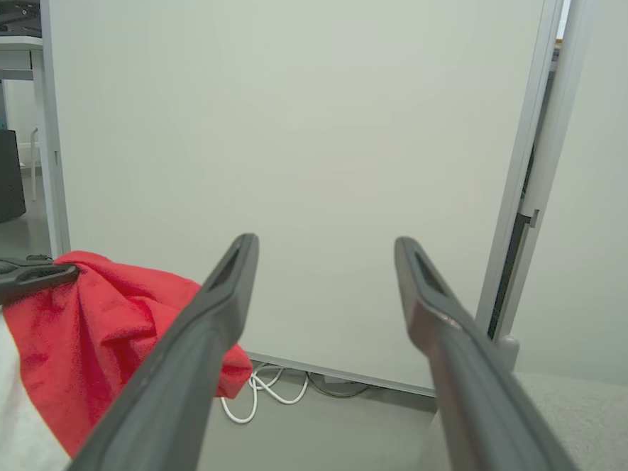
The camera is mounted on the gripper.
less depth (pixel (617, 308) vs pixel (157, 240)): pixel (617, 308)
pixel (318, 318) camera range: 775 mm
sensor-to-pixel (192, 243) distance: 798 mm
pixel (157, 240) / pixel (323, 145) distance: 448 mm
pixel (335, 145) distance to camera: 656 mm
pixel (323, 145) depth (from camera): 662 mm
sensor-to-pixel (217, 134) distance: 706 mm
